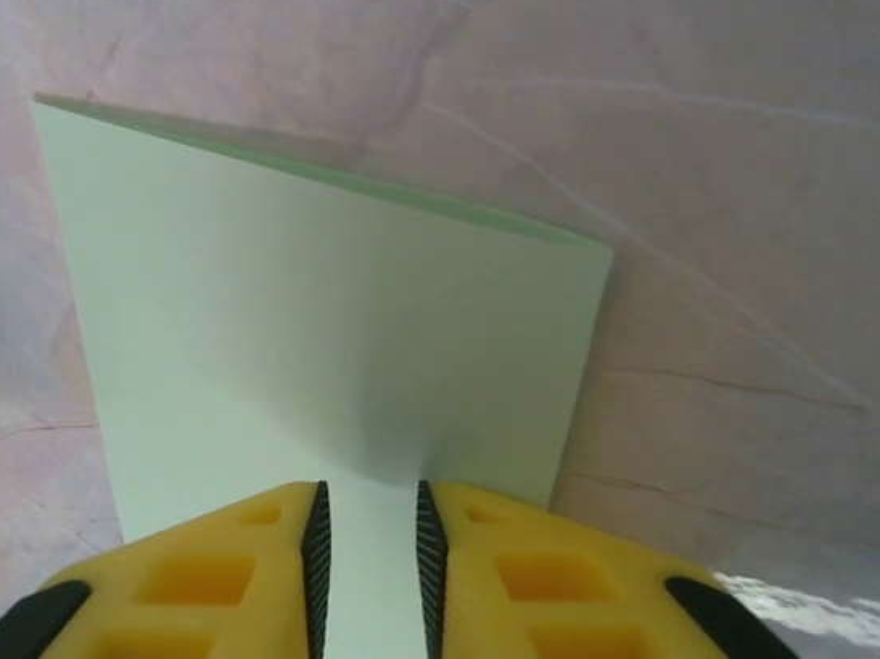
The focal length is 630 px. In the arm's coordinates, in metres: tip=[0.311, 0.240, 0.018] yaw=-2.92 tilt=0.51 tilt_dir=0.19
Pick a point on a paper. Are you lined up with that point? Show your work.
Paper: pixel (293, 320)
Spot straight below the gripper: (394, 483)
Offset right in the image: about -0.017 m
Offset up in the image: about 0.024 m
Image right, in the arm's axes = (cos(yaw), sin(yaw)) = (cos(-2.92), sin(-2.92)) = (-0.976, -0.220)
Image up, in the arm's axes = (-sin(yaw), cos(yaw)) = (0.220, -0.976)
Move = offset right * image right + offset up * image up = -0.017 * (-0.976, -0.220) + 0.024 * (0.220, -0.976) = (0.022, -0.020) m
Target = tip + move = (0.311, 0.240) + (0.022, -0.020) = (0.333, 0.220) m
Distance to move = sqrt(0.022^2 + (-0.020)^2) = 0.030 m
Lined up (within 0.02 m)? 0.030 >= 0.02, so no
